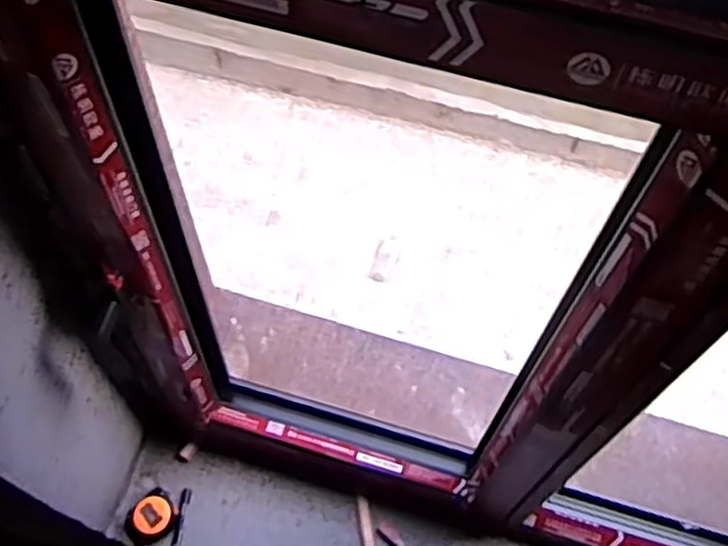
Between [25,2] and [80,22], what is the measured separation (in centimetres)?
4.5

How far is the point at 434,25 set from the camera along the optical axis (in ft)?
1.33

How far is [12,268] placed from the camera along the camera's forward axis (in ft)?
2.42

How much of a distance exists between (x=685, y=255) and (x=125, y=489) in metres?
0.98

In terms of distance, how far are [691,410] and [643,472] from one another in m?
1.55

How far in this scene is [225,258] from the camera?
288.3 cm

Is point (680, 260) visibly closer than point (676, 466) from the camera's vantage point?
Yes

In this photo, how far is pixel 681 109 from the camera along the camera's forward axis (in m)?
0.40

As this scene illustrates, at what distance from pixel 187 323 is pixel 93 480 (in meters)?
0.34

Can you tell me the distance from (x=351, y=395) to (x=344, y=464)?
0.16 metres

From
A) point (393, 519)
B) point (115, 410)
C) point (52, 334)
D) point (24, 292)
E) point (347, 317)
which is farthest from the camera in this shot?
point (347, 317)

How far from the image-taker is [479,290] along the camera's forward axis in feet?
9.19

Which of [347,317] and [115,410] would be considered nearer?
[115,410]

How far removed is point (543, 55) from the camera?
40.2 centimetres

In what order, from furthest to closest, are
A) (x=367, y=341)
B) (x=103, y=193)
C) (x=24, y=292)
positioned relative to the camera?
(x=367, y=341) → (x=24, y=292) → (x=103, y=193)

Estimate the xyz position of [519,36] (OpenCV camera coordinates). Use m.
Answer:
(0.079, -0.121, 0.398)

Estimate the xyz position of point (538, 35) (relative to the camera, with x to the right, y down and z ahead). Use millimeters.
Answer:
(88, -120, 394)

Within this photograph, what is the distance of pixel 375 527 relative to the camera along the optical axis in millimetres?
1214

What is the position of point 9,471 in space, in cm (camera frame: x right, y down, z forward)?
(-39.2, 21.9, 84.7)

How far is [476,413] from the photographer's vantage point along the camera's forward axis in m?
1.31

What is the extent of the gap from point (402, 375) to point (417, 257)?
5.245 feet

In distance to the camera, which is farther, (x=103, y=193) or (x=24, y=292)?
(x=24, y=292)

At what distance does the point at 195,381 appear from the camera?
106.0 centimetres
